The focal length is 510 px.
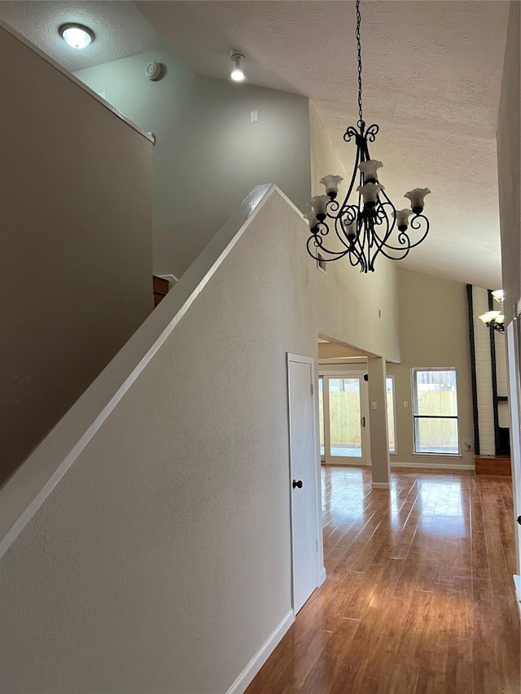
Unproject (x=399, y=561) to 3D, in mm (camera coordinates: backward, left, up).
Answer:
(-4859, -1315, -2037)

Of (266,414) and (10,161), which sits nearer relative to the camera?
(10,161)

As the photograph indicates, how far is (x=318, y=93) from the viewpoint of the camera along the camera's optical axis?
15.3ft

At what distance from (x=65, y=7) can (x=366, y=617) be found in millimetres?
5564

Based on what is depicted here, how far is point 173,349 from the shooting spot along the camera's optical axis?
2205mm

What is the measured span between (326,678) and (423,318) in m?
8.68

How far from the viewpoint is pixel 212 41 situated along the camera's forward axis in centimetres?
455

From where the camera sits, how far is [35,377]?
7.61 ft

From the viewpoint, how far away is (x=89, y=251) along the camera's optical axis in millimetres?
2727

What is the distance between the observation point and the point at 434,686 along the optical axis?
9.27 feet

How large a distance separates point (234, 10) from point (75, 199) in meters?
2.16

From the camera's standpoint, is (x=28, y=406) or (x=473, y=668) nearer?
(x=28, y=406)

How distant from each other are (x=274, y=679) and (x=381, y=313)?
6.45 metres

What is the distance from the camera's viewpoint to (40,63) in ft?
8.00

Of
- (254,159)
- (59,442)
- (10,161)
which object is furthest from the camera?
(254,159)

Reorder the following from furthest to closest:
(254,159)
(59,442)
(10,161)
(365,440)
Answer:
(365,440) > (254,159) > (10,161) > (59,442)

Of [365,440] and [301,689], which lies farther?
[365,440]

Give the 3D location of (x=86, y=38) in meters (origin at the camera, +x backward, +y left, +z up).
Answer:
(-5.10, 1.73, 3.07)

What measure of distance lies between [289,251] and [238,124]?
7.63 ft

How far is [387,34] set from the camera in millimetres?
3115

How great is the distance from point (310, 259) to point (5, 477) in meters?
3.03

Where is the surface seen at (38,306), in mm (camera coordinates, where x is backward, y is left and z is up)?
(-2355, 1019, 187)

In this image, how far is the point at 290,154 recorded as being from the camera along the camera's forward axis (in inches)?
204
